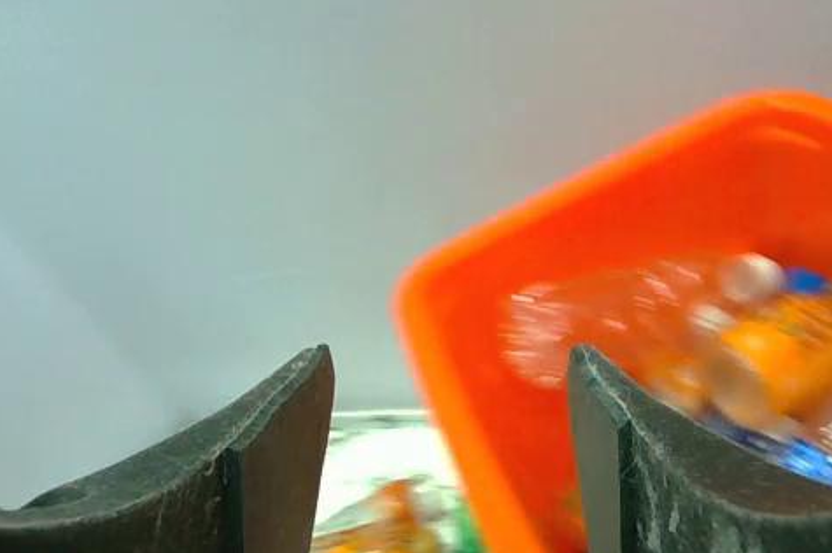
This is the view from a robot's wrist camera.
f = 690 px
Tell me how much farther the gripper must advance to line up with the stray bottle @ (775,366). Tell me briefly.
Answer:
I'd say 13.1 cm.
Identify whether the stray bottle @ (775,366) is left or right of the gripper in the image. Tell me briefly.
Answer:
Hmm, right.
